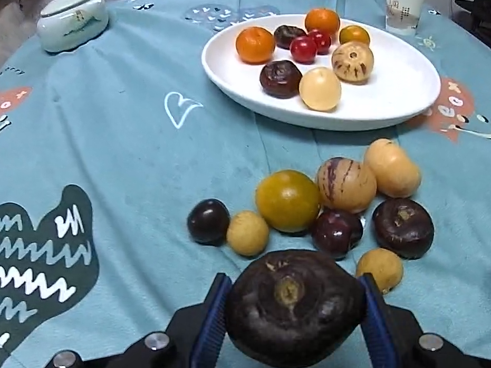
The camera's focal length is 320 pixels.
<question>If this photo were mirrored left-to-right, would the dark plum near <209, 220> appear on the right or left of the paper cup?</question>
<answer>right</answer>
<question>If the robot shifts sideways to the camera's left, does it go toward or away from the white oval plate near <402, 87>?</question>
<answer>away from</answer>
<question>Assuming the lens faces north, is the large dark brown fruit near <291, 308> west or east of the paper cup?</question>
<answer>west</answer>
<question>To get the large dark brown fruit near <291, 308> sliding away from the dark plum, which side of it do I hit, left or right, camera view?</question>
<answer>left</answer>
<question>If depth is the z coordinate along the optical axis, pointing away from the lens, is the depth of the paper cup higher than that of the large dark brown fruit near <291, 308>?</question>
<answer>yes</answer>
